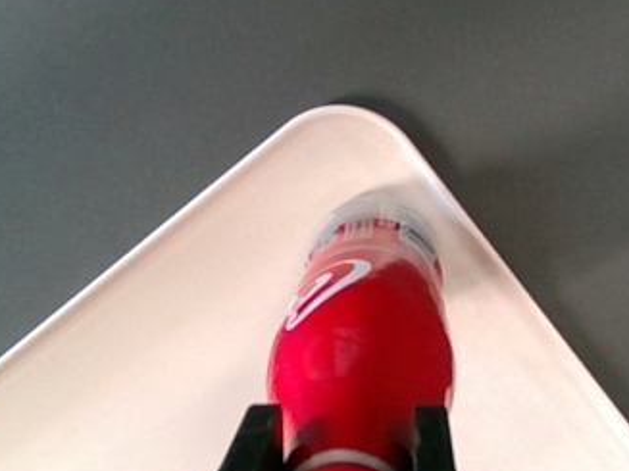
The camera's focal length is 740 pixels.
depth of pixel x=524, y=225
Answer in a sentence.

Measured from the camera, pixel x=524, y=225 is 27.4 centimeters away.

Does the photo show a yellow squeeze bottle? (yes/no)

No

